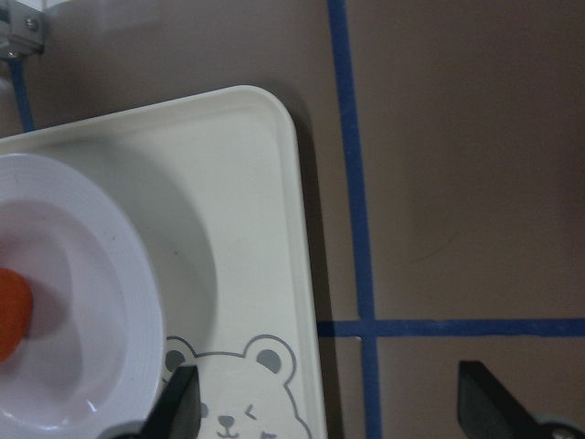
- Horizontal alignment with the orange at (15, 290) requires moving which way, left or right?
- Left.
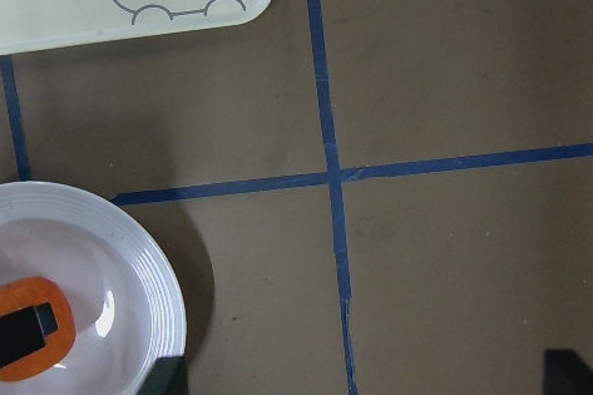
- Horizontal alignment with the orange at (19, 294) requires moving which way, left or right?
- Left.
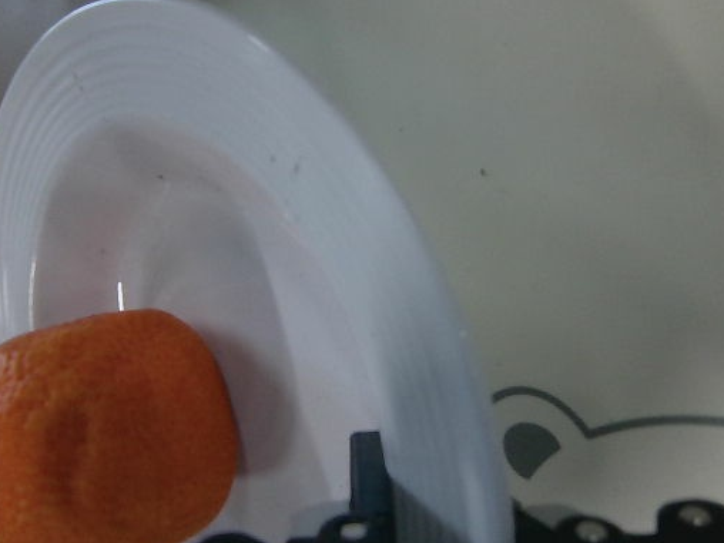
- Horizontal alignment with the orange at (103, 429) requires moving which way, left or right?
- Left.
